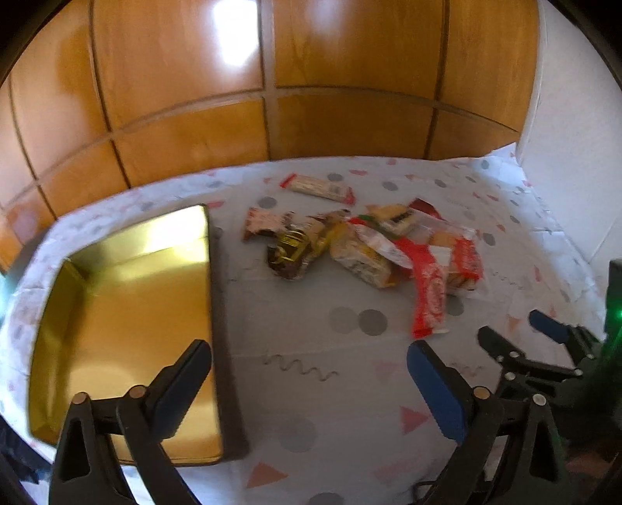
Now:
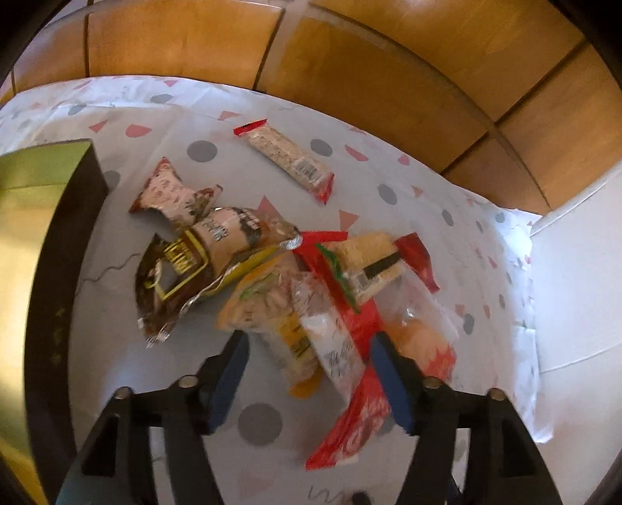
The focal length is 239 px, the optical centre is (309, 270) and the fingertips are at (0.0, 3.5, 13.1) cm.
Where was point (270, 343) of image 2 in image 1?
[361, 269]
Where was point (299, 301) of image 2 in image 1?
[362, 234]
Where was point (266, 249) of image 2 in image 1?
[334, 227]
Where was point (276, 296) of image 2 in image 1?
[350, 242]
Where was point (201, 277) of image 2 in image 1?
[307, 247]
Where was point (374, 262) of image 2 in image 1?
[396, 216]
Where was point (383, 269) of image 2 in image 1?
[403, 217]
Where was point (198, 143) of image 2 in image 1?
[262, 199]
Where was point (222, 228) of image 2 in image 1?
[308, 223]
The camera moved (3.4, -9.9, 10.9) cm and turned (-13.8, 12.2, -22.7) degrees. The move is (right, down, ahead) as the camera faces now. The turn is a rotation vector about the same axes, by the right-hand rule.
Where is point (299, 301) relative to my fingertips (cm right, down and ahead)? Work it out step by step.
In image 1: (362, 234)
Lens distortion: small
With the camera's turn undone = (362, 234) rotated by (13.8, -12.2, 22.7) degrees = (334, 190)
Parallax in y = 190 − 301 = -111 px
Pixels from centre = 190 − 270 = -80 px
Depth = (focal length × move down − pixels from centre × move ahead) / parallax = (239 × (-9.9) − (-80) × 10.9) / (-111) = (-2366.1 − (-872)) / (-111) = -1494.1 / (-111) = 13.5 cm
Right of the camera = (x − centre x) × depth / focal length = (299 − 309) × 13.5 / 239 = -0.6 cm
Down from the camera = (y − centre y) × depth / focal length = (301 − 270) × 13.5 / 239 = 1.8 cm
Offset = (right, down, depth) − fingertips = (-0.6, 1.8, 13.5) − (0.0, 3.5, 13.1) = (-0.6, -1.7, 0.4) cm
Between the fingers? maybe
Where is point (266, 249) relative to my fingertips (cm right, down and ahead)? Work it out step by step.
In image 1: (334, 227)
Lens distortion: small
With the camera's turn undone = (334, 227) rotated by (13.8, -12.2, 22.7) degrees = (312, 170)
Parallax in y = 170 − 249 = -79 px
Pixels from centre = 170 − 270 = -100 px
Depth = (focal length × move down − pixels from centre × move ahead) / parallax = (239 × (-9.9) − (-100) × 10.9) / (-79) = (-2366.1 − (-1090)) / (-79) = -1276.1 / (-79) = 16.2 cm
Right of the camera = (x − centre x) × depth / focal length = (266 − 309) × 16.2 / 239 = -2.9 cm
Down from the camera = (y − centre y) × depth / focal length = (249 − 270) × 16.2 / 239 = -1.4 cm
Offset = (right, down, depth) − fingertips = (-2.9, -1.4, 16.2) − (0.0, 3.5, 13.1) = (-2.9, -4.9, 3.1) cm
Between the fingers? no
